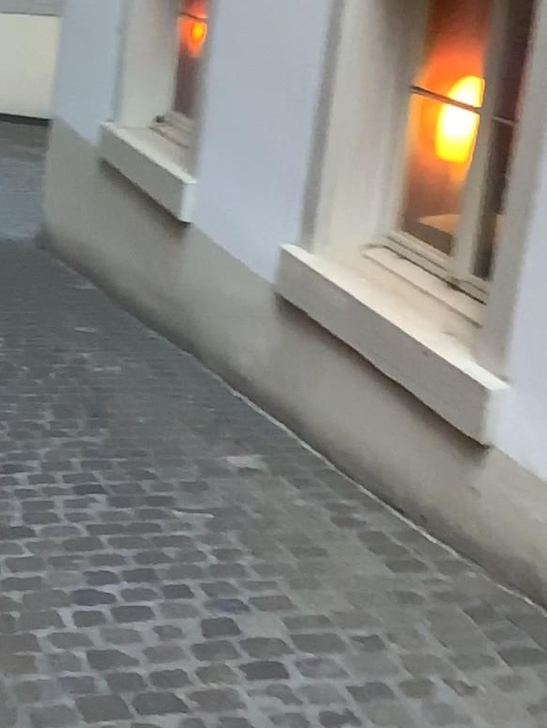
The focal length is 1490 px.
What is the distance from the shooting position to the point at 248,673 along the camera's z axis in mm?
2919

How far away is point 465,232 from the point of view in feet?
14.0

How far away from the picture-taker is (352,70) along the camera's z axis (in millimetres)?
4451

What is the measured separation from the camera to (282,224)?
4.83m

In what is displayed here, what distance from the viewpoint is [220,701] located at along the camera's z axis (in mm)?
2795

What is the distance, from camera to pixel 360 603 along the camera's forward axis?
10.9 feet

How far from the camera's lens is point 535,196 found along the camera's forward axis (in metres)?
3.41

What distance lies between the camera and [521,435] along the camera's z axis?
344 cm
